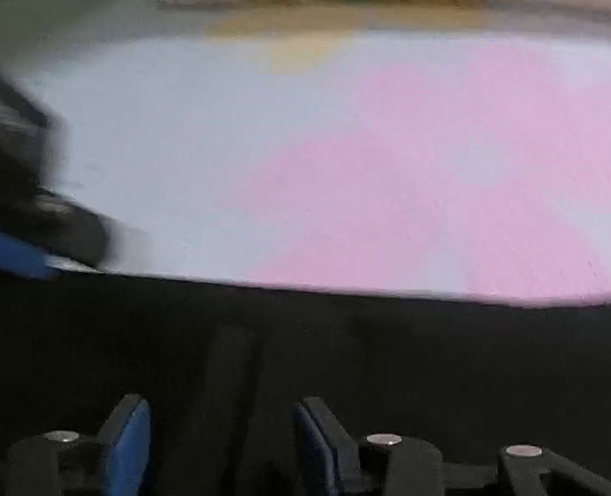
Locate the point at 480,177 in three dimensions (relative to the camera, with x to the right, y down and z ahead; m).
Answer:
(0.090, -0.036, 0.318)

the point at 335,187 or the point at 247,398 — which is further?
the point at 335,187

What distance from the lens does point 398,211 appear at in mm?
302

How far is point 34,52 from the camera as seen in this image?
0.607 meters

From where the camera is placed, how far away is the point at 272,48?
1.635 ft

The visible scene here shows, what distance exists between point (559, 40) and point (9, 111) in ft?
1.413

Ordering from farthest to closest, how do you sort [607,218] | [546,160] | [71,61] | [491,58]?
[71,61], [491,58], [546,160], [607,218]

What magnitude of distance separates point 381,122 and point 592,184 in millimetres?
132

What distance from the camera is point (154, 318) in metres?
0.238

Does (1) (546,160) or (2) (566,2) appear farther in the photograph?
(2) (566,2)

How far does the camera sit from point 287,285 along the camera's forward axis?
0.271 m

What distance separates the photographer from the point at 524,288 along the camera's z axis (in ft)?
0.824

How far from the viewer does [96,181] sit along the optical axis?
1.198 feet

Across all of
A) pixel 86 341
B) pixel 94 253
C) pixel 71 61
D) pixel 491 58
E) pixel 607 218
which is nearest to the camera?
pixel 94 253

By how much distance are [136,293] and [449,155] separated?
0.183 metres

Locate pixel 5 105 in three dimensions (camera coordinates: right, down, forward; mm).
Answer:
(-65, -32, 128)

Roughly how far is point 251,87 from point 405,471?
1.267 ft

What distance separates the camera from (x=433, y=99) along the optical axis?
391 mm

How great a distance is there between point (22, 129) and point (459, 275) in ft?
0.607

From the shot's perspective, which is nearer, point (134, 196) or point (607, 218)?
point (607, 218)

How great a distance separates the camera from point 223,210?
32.2 centimetres

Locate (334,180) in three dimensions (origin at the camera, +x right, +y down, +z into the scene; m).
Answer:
(0.015, -0.035, 0.332)

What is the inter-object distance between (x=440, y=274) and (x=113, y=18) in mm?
539
